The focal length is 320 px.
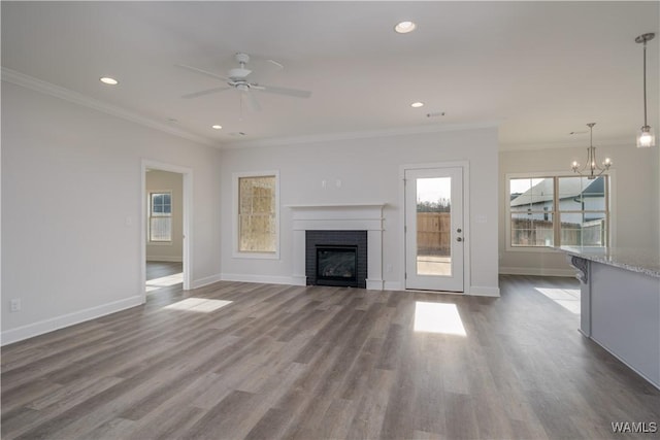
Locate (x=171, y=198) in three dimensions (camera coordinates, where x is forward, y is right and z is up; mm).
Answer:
(10055, -4931, 675)

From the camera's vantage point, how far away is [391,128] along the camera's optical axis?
551 cm

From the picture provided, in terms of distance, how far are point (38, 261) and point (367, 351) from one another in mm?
3671

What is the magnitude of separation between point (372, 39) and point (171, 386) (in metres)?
3.21

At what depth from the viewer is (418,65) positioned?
3.24 metres

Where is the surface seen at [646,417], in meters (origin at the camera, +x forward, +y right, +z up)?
(2.01, 1.97, -1.24)

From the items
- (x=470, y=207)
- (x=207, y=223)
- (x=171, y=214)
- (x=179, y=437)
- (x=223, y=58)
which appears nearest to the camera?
(x=179, y=437)

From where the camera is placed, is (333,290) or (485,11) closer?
(485,11)

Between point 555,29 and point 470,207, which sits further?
point 470,207

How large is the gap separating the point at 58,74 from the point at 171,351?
10.2 feet

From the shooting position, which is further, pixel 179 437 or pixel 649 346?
pixel 649 346

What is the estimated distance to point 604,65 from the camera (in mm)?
3244

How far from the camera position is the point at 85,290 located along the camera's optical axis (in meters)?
4.04

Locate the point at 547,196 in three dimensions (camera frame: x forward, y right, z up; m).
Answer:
(7.06, 4.75, 0.52)

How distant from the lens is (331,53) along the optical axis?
2.99 metres

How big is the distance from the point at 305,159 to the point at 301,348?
12.7ft

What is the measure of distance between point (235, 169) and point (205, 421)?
524cm

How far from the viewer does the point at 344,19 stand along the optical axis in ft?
8.14

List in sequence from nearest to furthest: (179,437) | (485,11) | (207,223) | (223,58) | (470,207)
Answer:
(179,437)
(485,11)
(223,58)
(470,207)
(207,223)

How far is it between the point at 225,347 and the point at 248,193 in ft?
13.0

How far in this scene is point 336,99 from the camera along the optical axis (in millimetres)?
4145

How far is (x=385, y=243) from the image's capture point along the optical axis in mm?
5688

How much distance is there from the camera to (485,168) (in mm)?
5219
